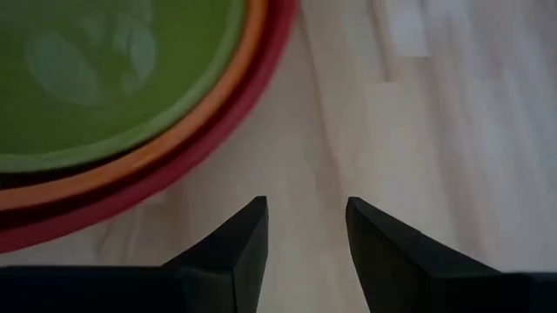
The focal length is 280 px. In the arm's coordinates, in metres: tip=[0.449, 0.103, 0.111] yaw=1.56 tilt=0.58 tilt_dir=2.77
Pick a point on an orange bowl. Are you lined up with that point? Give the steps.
Orange bowl: pixel (30, 196)
Spot straight below the gripper: (260, 207)
Gap right in the image ≈ -0.104 m
Gap up in the image ≈ 0.003 m
Image right, in the arm's axes = (cos(yaw), sin(yaw)) = (cos(1.56), sin(1.56)) = (0.011, 1.000)
Image up, in the arm's axes = (-sin(yaw), cos(yaw)) = (-1.000, 0.011)
Move = gap right × image right + gap up × image up = -0.104 × (0.011, 1.000) + 0.003 × (-1.000, 0.011) = (-0.004, -0.104) m
New position = tip + move = (0.449, 0.103) + (-0.004, -0.104) = (0.445, -0.001) m
Distance to move = √((-0.004)² + (-0.104)²) = 0.104 m
Lined up (within 0.02 m)? 0.104 ≥ 0.02, so no
